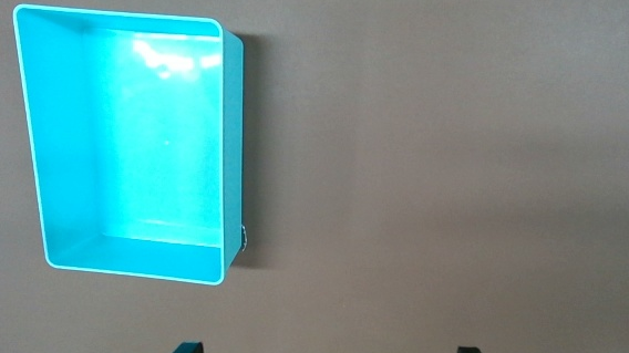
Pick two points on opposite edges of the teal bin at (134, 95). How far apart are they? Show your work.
Real size ~ 25.7 cm
Edges: (31, 144), (241, 143)
Size in pixels = sqrt((241 - 31)**2 + (144 - 143)**2) = 210 px
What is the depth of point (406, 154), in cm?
59.4
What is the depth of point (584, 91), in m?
0.558
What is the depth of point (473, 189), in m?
0.602
